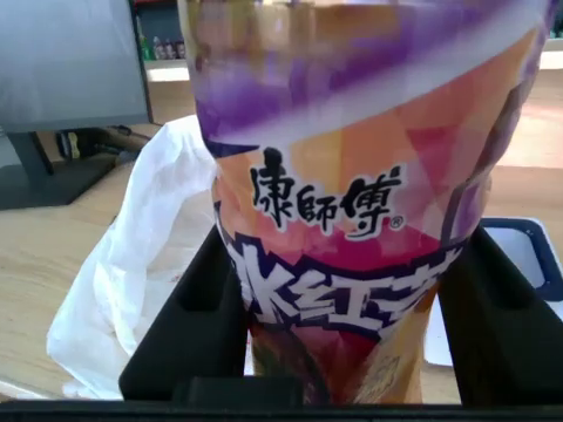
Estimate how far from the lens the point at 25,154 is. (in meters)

0.706 m

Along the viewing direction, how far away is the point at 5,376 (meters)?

0.329 m

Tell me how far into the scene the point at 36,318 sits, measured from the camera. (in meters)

0.394 m

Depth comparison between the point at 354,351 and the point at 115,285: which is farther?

The point at 115,285

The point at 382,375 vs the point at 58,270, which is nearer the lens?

The point at 382,375

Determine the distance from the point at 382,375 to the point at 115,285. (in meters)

0.295 m

